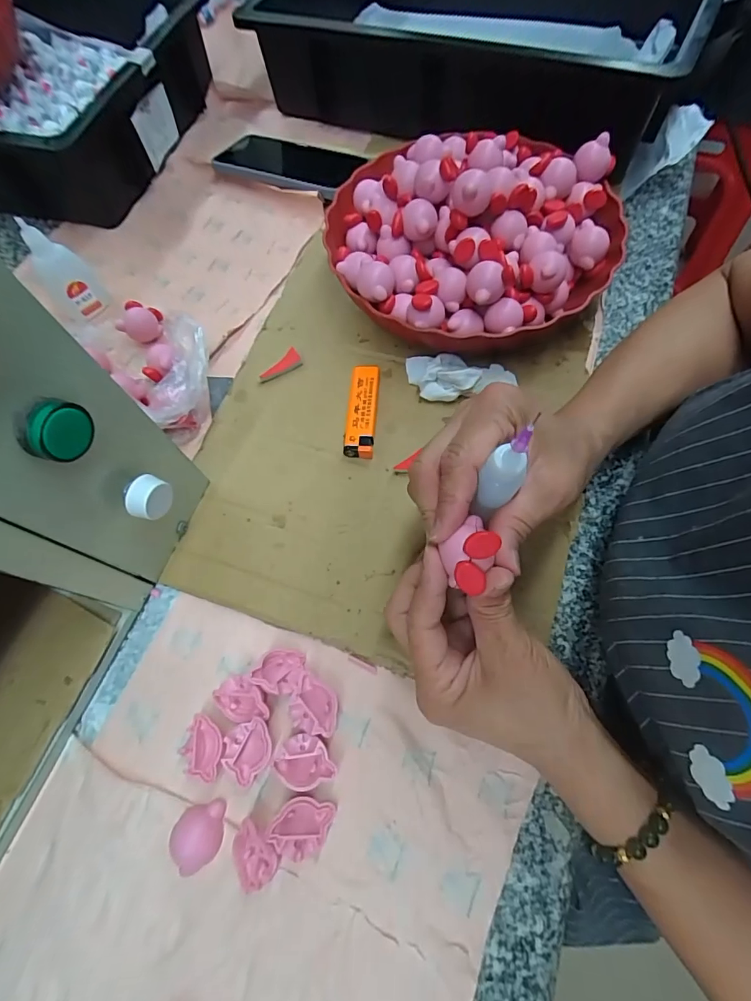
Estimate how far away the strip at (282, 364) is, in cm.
37.7
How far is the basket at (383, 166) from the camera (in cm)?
37.4
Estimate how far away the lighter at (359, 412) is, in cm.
35.4
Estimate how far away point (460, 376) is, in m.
0.345
